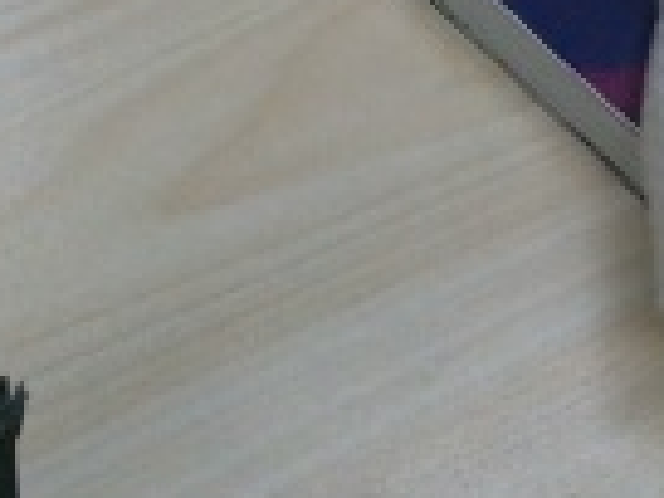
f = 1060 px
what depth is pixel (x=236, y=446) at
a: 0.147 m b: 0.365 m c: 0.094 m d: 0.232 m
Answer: a: 0.147 m
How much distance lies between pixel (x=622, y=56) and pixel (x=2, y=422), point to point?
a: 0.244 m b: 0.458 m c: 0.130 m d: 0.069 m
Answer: c: 0.130 m
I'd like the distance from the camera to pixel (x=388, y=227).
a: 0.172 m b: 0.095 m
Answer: a: 0.172 m
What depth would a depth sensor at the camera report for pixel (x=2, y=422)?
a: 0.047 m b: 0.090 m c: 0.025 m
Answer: b: 0.090 m
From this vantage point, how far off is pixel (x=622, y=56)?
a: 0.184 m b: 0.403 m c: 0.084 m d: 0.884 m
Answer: a: 0.184 m
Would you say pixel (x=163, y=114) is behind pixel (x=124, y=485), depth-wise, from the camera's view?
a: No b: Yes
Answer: b: Yes
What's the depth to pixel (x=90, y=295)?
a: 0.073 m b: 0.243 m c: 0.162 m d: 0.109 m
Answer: c: 0.162 m
